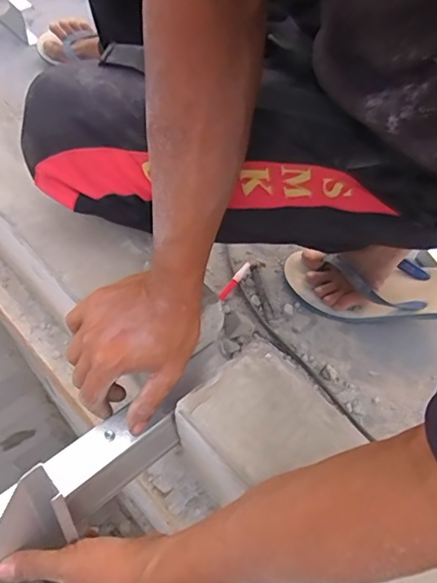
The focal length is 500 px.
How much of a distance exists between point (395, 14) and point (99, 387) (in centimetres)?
34.2

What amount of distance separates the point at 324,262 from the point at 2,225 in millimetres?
447

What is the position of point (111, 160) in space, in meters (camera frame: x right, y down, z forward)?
(-0.093, -0.113, 0.440)

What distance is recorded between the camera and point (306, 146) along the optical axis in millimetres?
437

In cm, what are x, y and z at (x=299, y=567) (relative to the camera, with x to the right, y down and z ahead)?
(4.9, 16.9, 30.5)

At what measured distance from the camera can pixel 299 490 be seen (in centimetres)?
32.4

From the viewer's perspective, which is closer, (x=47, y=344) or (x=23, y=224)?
(x=23, y=224)

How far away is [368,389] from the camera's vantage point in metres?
0.678

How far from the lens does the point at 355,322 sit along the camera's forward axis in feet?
2.391

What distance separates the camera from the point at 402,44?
254 millimetres

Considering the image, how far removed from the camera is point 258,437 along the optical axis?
0.417 m

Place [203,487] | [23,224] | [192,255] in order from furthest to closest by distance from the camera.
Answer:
[203,487], [23,224], [192,255]

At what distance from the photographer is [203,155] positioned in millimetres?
375

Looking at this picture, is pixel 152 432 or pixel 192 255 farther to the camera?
pixel 152 432

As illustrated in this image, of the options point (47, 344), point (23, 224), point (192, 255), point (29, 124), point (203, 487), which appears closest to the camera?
point (192, 255)

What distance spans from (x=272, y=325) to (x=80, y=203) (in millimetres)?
350

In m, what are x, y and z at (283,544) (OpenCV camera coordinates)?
(0.040, 0.156, 0.308)

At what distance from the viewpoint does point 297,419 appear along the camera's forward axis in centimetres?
42.6

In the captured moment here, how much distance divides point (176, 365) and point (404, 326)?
0.420 meters

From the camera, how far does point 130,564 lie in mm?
393

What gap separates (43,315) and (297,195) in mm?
430

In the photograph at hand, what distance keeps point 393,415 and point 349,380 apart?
0.233 ft

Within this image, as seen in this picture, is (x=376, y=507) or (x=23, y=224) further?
(x=23, y=224)
